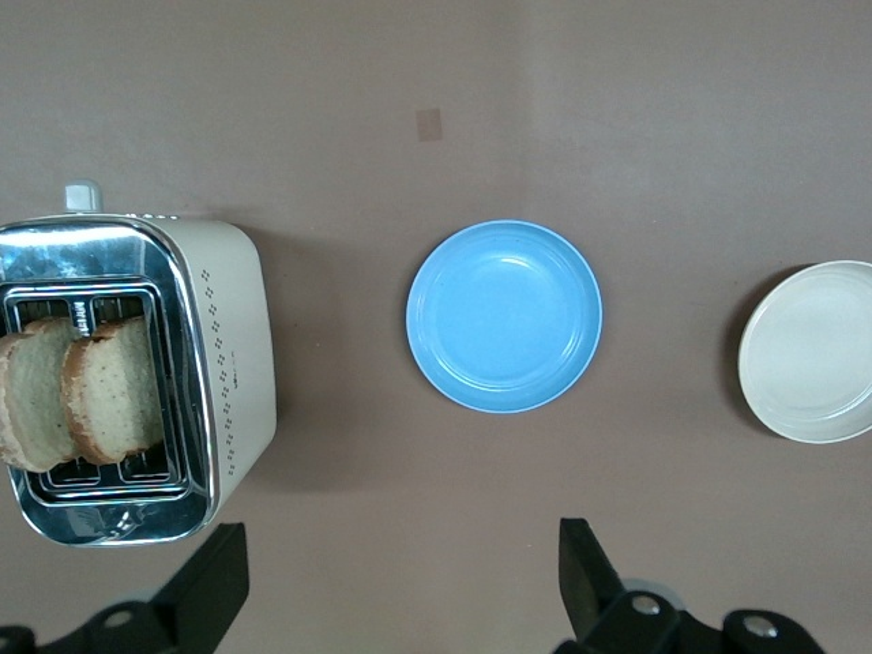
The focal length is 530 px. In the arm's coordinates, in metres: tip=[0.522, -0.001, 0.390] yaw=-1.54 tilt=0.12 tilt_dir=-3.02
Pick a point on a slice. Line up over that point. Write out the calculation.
Slice: at (106, 378)
Where the gripper would land: (426, 317)
Error right in the picture: about -0.215 m
Error up in the picture: about -0.004 m
Picture right, in the arm's axes = (cos(yaw), sin(yaw)) = (cos(-1.54), sin(-1.54)) = (0.031, -1.000)
Picture up, in the arm's axes = (-sin(yaw), cos(yaw)) = (1.000, 0.031)
Move = error right * picture right + error up * picture up = -0.215 * (0.031, -1.000) + (-0.004) * (1.000, 0.031) = (-0.011, 0.215) m
Target = tip + move = (0.522, -0.001) + (-0.011, 0.215) = (0.511, 0.214) m
Length of the move = sqrt((-0.011)^2 + 0.215^2) = 0.215 m
Lined up before moving (within 0.02 m)? 0.215 >= 0.02, so no
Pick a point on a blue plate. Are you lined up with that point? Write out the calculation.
Blue plate: at (504, 312)
Where the gripper would land: (426, 317)
Error right in the picture: about 0.082 m
Error up in the picture: about 0.002 m
Picture right, in the arm's axes = (cos(yaw), sin(yaw)) = (cos(-1.54), sin(-1.54)) = (0.031, -1.000)
Picture up, in the arm's axes = (-sin(yaw), cos(yaw)) = (1.000, 0.031)
Move = error right * picture right + error up * picture up = 0.082 * (0.031, -1.000) + 0.002 * (1.000, 0.031) = (0.005, -0.082) m
Target = tip + move = (0.522, -0.001) + (0.005, -0.082) = (0.527, -0.083) m
Length of the move = sqrt(0.005^2 + (-0.082)^2) = 0.082 m
Lined up (within 0.02 m)? 0.082 >= 0.02, so no
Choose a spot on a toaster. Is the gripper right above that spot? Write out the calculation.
Toaster: at (86, 265)
Where the gripper would land: (426, 317)
Error right in the picture: about -0.229 m
Error up in the picture: about 0.071 m
Picture right, in the arm's axes = (cos(yaw), sin(yaw)) = (cos(-1.54), sin(-1.54)) = (0.031, -1.000)
Picture up, in the arm's axes = (-sin(yaw), cos(yaw)) = (1.000, 0.031)
Move = error right * picture right + error up * picture up = -0.229 * (0.031, -1.000) + 0.071 * (1.000, 0.031) = (0.064, 0.231) m
Target = tip + move = (0.522, -0.001) + (0.064, 0.231) = (0.586, 0.230) m
Length of the move = sqrt(0.064^2 + 0.231^2) = 0.240 m
Lined up (within 0.02 m)? 0.240 >= 0.02, so no
